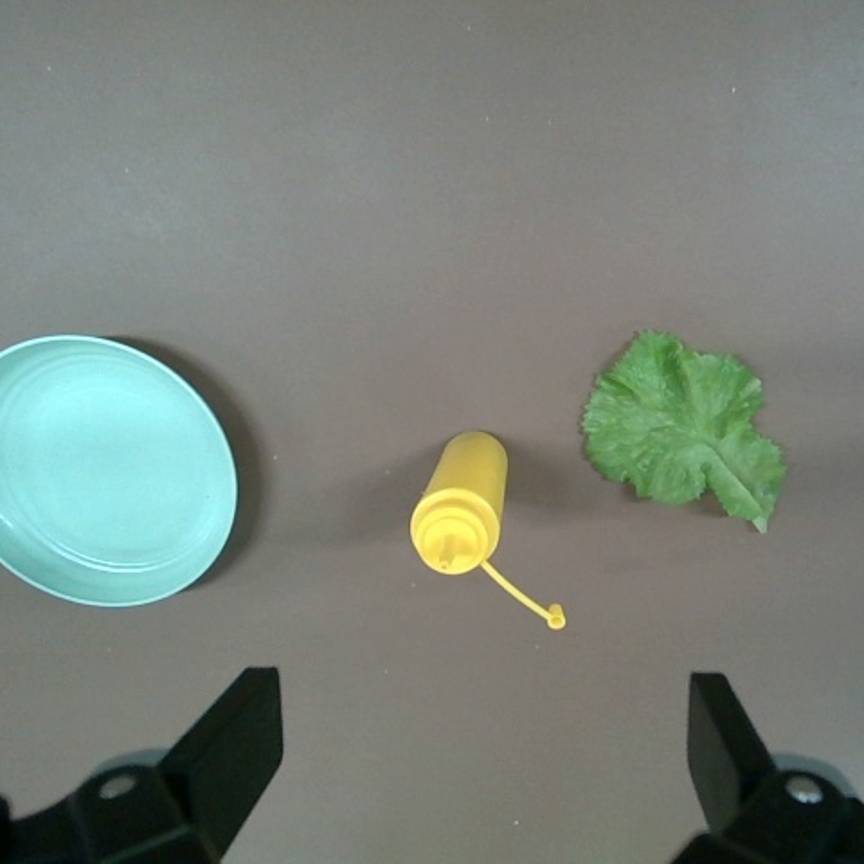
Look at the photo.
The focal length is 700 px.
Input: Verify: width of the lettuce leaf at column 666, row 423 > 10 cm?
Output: Yes.
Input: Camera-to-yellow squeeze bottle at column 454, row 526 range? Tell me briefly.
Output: I'd say 35.6 cm.
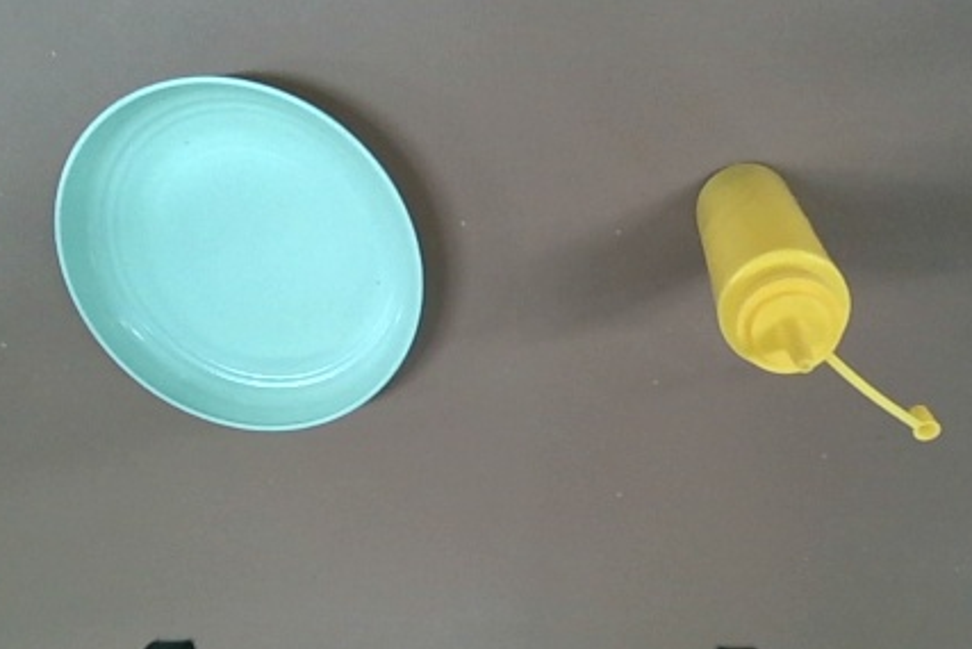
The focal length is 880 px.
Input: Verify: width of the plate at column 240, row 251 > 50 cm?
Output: No.
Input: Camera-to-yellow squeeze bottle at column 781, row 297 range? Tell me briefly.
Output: I'd say 32.7 cm.
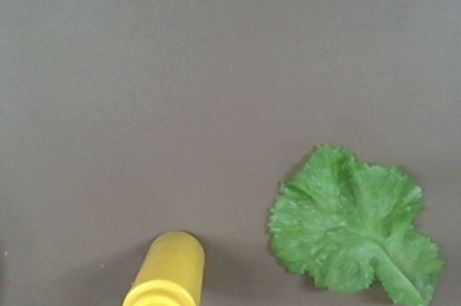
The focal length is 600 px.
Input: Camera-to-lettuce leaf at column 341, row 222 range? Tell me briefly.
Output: I'd say 49.0 cm.
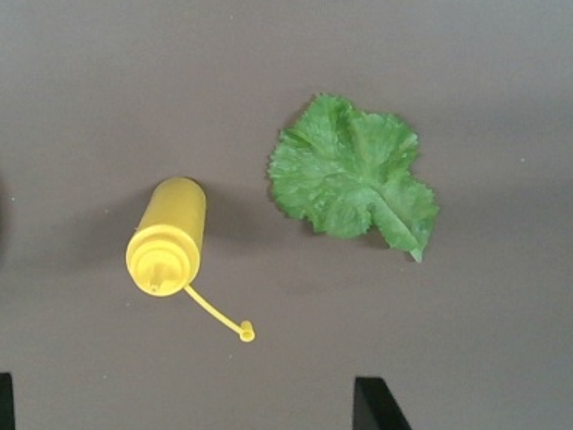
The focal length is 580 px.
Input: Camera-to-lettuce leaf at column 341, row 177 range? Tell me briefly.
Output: I'd say 49.2 cm.
